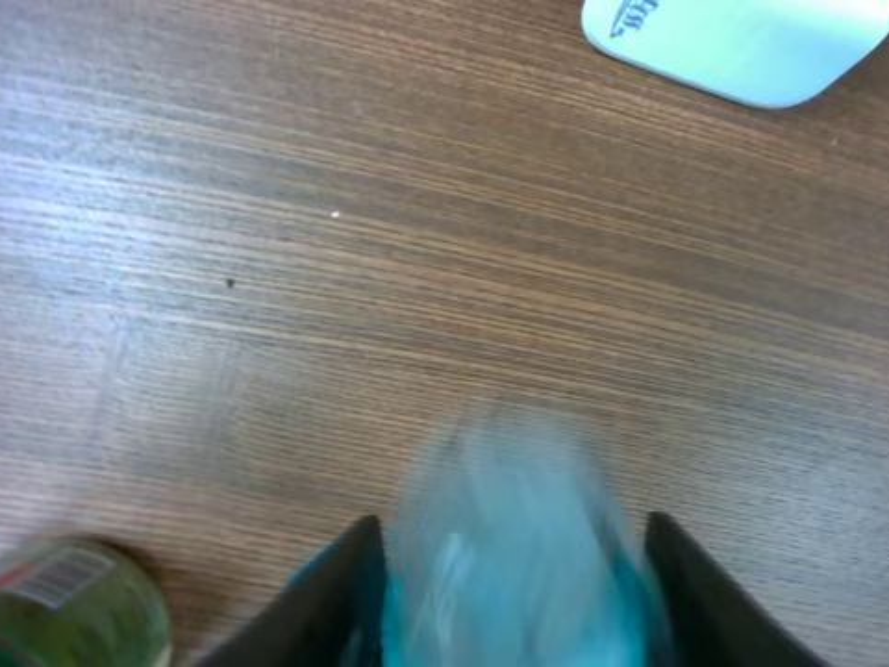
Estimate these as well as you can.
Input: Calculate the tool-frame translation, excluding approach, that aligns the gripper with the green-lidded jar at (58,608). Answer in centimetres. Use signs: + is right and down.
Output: -11.9, 6.0
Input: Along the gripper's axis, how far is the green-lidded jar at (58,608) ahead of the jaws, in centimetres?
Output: 3.7
